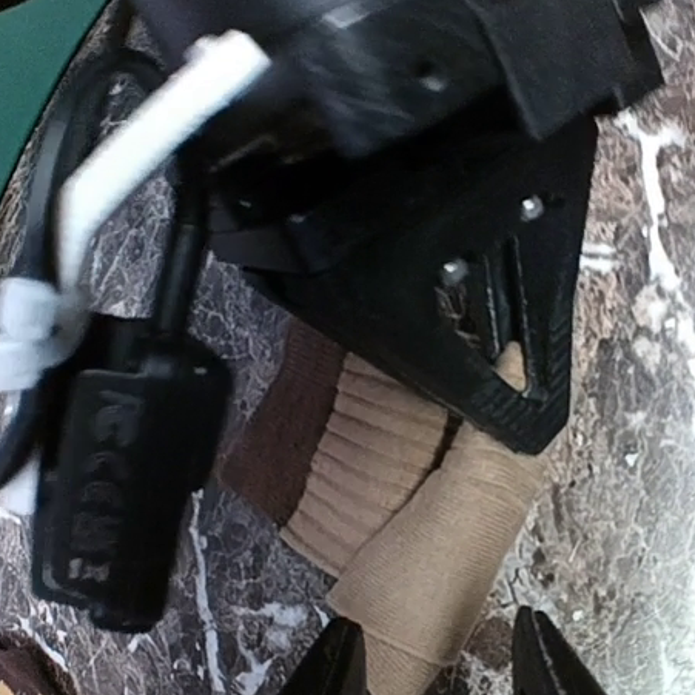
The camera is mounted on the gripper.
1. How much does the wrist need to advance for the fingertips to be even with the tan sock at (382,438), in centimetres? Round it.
6
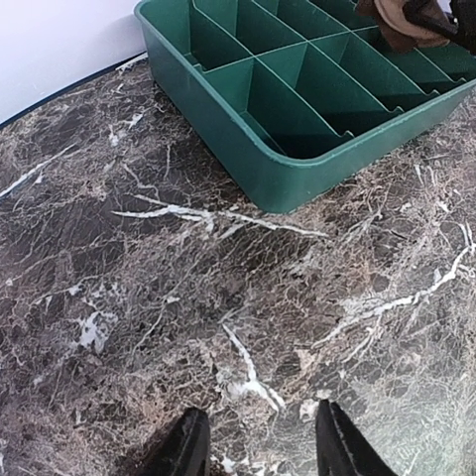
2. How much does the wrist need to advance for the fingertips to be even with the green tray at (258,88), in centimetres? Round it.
23
